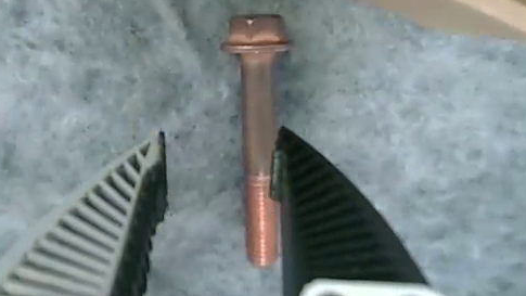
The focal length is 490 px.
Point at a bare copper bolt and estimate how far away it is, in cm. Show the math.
Position in the image: (257, 141)
Opposite edges: (255, 14), (255, 266)
Size in the image = 266 - 14 = 252 px
Real size ≈ 7.4 cm
Distance from the camera = focal length · real size / size in the image = 490 · 7.4 / 252 = 14.4 cm
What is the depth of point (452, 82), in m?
0.162
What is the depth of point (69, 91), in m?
0.141
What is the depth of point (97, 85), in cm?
14.2
